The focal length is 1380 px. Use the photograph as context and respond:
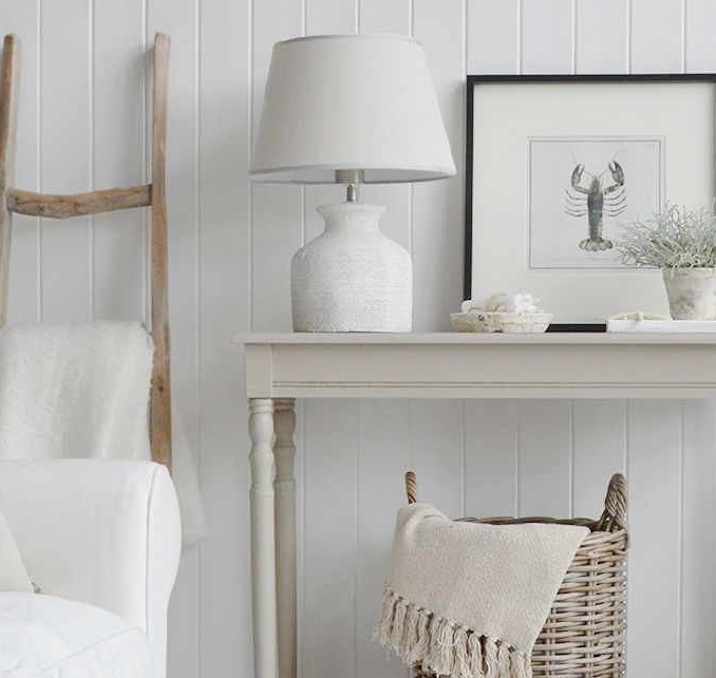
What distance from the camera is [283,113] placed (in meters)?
2.32

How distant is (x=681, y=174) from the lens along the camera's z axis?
2.51 m

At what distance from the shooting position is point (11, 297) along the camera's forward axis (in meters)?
2.67

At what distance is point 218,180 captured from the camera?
2626 millimetres

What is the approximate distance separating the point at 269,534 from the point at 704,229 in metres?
0.90

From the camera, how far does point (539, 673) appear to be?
2.21 meters

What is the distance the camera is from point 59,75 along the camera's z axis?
105 inches

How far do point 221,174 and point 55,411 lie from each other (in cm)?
53

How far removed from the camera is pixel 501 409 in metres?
2.56

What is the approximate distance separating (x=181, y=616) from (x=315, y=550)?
284mm

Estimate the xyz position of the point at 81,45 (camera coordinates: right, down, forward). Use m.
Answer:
(-0.52, -0.55, 2.66)

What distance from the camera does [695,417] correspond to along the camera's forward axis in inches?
98.7

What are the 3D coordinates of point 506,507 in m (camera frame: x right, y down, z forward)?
(0.28, 0.31, 2.55)

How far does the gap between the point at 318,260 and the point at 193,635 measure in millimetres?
789

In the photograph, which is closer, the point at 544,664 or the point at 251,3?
the point at 544,664

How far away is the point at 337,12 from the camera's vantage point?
2591 mm

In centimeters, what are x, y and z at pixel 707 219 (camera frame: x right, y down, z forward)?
(62, -21, 241)

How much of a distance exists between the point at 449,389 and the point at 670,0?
0.88 m

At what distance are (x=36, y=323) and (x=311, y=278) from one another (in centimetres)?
62
